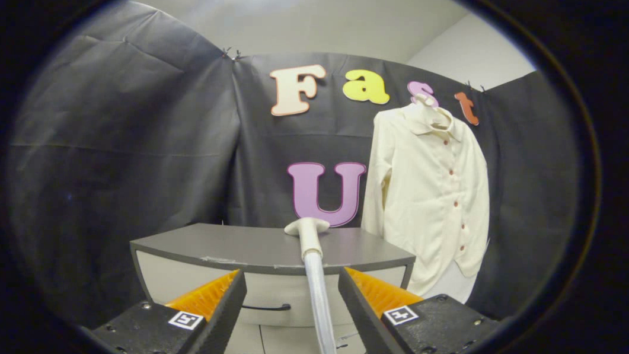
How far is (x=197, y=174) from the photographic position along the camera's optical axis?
1.796 feet

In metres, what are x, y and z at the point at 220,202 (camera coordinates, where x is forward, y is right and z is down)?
(0.635, -0.337, 0.102)

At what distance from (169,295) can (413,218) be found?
0.557 m

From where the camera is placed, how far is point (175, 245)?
0.278 metres

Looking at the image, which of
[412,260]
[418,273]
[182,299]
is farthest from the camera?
[418,273]

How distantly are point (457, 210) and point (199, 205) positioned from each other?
77.5 centimetres

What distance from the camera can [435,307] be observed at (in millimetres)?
62

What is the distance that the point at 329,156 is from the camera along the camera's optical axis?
0.777 metres

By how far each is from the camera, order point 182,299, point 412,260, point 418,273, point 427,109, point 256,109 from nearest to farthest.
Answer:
point 182,299 → point 412,260 → point 418,273 → point 427,109 → point 256,109

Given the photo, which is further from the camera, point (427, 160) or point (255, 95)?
point (255, 95)

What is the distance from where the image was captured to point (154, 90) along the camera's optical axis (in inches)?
14.64

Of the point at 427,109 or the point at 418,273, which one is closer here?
the point at 418,273

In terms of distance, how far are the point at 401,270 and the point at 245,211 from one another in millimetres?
597

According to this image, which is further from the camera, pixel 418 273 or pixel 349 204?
pixel 349 204

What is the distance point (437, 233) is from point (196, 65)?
3.411ft

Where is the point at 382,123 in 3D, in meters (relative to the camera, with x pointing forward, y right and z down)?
(0.490, 0.185, -0.167)

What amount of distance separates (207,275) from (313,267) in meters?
0.173

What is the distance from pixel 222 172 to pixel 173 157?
19.3cm

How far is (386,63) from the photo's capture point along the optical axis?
2.935 ft

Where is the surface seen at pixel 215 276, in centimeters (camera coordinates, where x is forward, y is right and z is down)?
(23.9, -15.3, 17.9)

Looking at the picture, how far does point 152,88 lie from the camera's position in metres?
0.362

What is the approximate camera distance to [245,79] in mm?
800

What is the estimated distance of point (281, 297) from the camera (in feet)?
0.819
